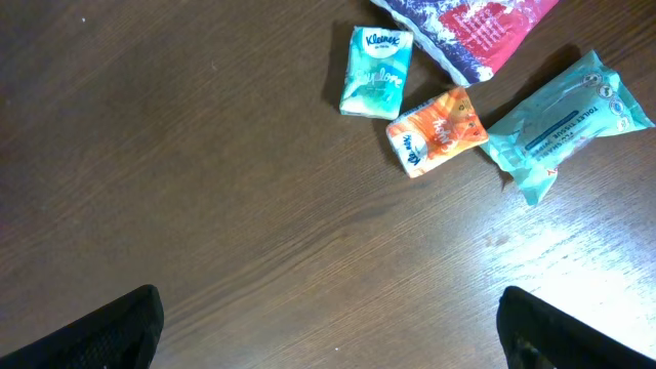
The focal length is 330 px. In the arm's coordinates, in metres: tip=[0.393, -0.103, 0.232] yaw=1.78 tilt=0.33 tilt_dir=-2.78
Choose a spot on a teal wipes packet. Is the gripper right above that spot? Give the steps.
Teal wipes packet: pixel (560, 122)
Where the gripper would land: (338, 194)
Offset right in the image ≈ 0.185 m
Offset up in the image ≈ 0.067 m
Image right, in the arm's axes = (cos(yaw), sin(yaw)) = (cos(1.78), sin(1.78)) = (-0.208, 0.978)
Image up, in the arm's axes = (-sin(yaw), cos(yaw)) = (-0.978, -0.208)
Move = offset right × image right + offset up × image up = 0.185 × (-0.208, 0.978) + 0.067 × (-0.978, -0.208) = (-0.104, 0.167) m
New position = tip + move = (0.393, -0.103) + (-0.104, 0.167) = (0.289, 0.064) m
Distance to move = √((-0.104)² + 0.167²) = 0.197 m
Lined up (within 0.02 m)? 0.197 ≥ 0.02, so no
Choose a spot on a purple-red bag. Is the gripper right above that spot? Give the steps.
Purple-red bag: pixel (462, 25)
Where the gripper would land: (338, 194)
Offset right in the image ≈ 0.095 m
Offset up in the image ≈ 0.138 m
Image right, in the arm's axes = (cos(yaw), sin(yaw)) = (cos(1.78), sin(1.78)) = (-0.208, 0.978)
Image up, in the arm's axes = (-sin(yaw), cos(yaw)) = (-0.978, -0.208)
Move = offset right × image right + offset up × image up = 0.095 × (-0.208, 0.978) + 0.138 × (-0.978, -0.208) = (-0.155, 0.064) m
New position = tip + move = (0.393, -0.103) + (-0.155, 0.064) = (0.238, -0.039) m
Distance to move = √((-0.155)² + 0.064²) = 0.168 m
Lined up (within 0.02 m)? 0.168 ≥ 0.02, so no
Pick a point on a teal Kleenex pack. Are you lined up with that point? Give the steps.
Teal Kleenex pack: pixel (376, 70)
Where the gripper would land: (338, 194)
Offset right in the image ≈ 0.033 m
Offset up in the image ≈ 0.112 m
Image right, in the arm's axes = (cos(yaw), sin(yaw)) = (cos(1.78), sin(1.78)) = (-0.208, 0.978)
Image up, in the arm's axes = (-sin(yaw), cos(yaw)) = (-0.978, -0.208)
Move = offset right × image right + offset up × image up = 0.033 × (-0.208, 0.978) + 0.112 × (-0.978, -0.208) = (-0.116, 0.009) m
New position = tip + move = (0.393, -0.103) + (-0.116, 0.009) = (0.277, -0.094) m
Distance to move = √((-0.116)² + 0.009²) = 0.116 m
Lined up (within 0.02 m)? 0.116 ≥ 0.02, so no
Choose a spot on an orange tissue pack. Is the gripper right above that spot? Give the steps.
Orange tissue pack: pixel (436, 130)
Where the gripper would land: (338, 194)
Offset right in the image ≈ 0.086 m
Offset up in the image ≈ 0.060 m
Image right, in the arm's axes = (cos(yaw), sin(yaw)) = (cos(1.78), sin(1.78)) = (-0.208, 0.978)
Image up, in the arm's axes = (-sin(yaw), cos(yaw)) = (-0.978, -0.208)
Move = offset right × image right + offset up × image up = 0.086 × (-0.208, 0.978) + 0.060 × (-0.978, -0.208) = (-0.077, 0.072) m
New position = tip + move = (0.393, -0.103) + (-0.077, 0.072) = (0.316, -0.031) m
Distance to move = √((-0.077)² + 0.072²) = 0.105 m
Lined up (within 0.02 m)? 0.105 ≥ 0.02, so no
